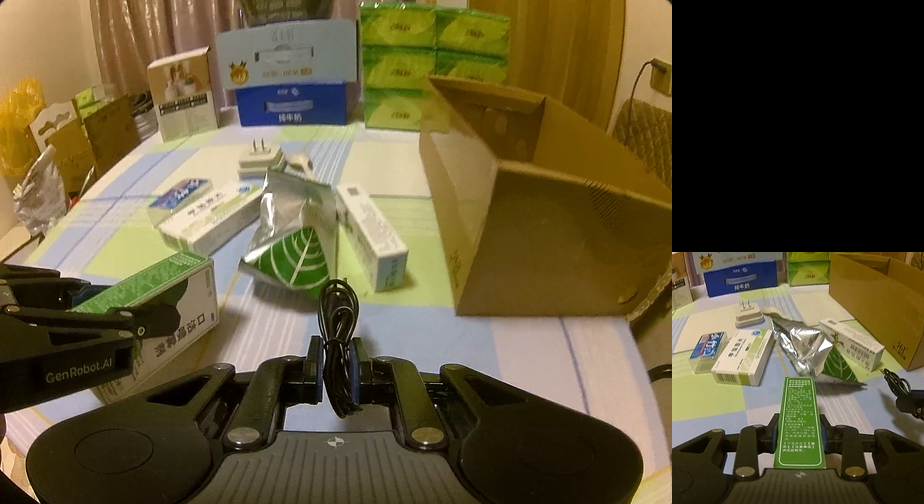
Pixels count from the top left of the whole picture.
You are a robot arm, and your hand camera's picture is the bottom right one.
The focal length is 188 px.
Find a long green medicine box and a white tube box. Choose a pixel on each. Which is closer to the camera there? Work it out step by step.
Long green medicine box: at (799, 412), depth ~ 13.2 cm
White tube box: at (852, 343), depth ~ 28.8 cm
Comparison: 13.2 < 28.8
Closer to the camera: long green medicine box
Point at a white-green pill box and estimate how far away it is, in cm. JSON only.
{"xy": [744, 357], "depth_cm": 27.3}
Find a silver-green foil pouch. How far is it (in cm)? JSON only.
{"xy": [809, 347], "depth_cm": 27.2}
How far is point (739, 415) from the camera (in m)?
0.227
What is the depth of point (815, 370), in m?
0.230
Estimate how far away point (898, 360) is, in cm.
29.8
